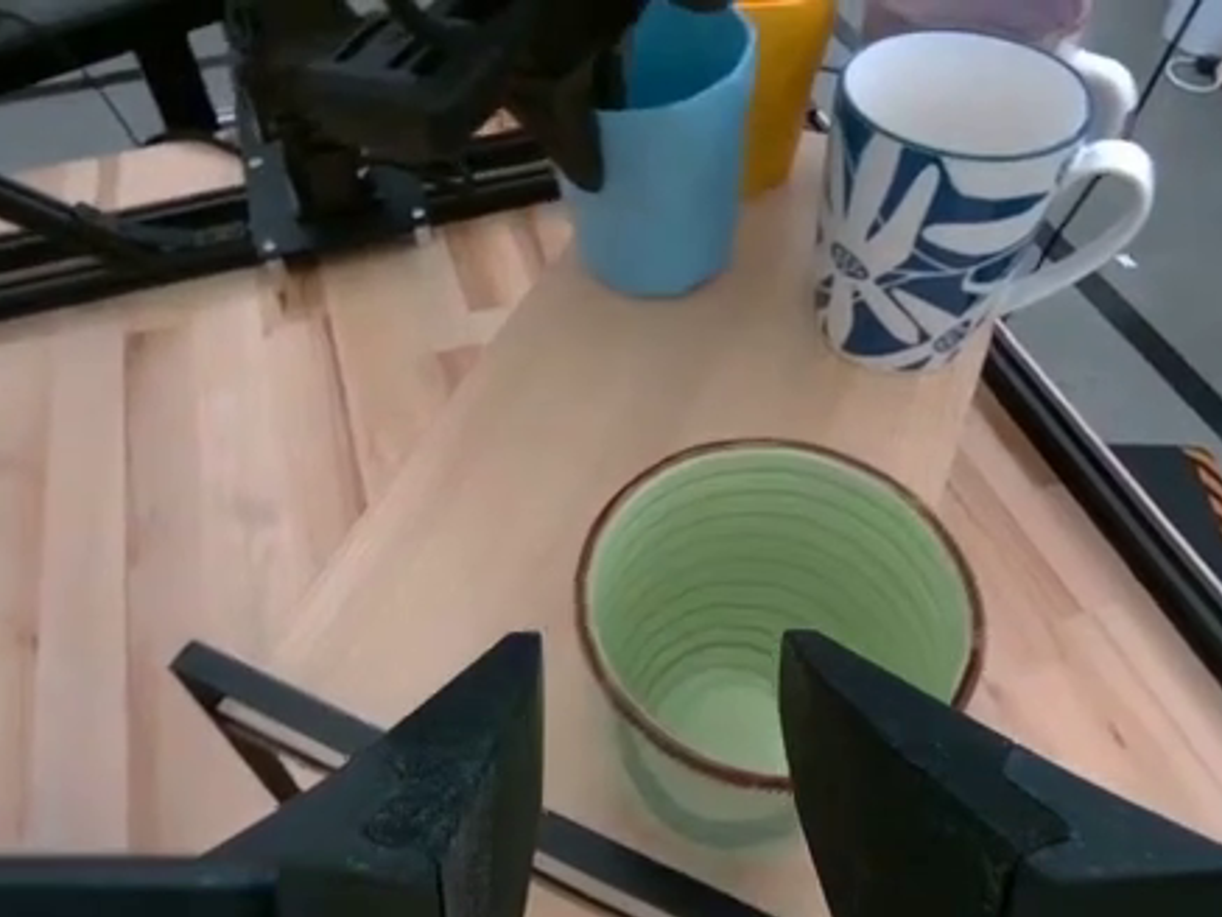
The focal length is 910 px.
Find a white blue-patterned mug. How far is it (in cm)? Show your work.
Location: (968, 110)
Edges: (826, 188), (1140, 227)
Span in the image = sqrt((1140 - 826)^2 + (227 - 188)^2) = 316 px
True span ≈ 10.9 cm
Depth = focal length * true span / span in the image = 910 * 10.9 / 316 = 31.4 cm
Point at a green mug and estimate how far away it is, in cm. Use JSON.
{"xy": [764, 540], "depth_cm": 23.7}
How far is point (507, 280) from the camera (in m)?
0.65
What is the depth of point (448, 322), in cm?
62.3
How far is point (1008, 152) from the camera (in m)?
0.29
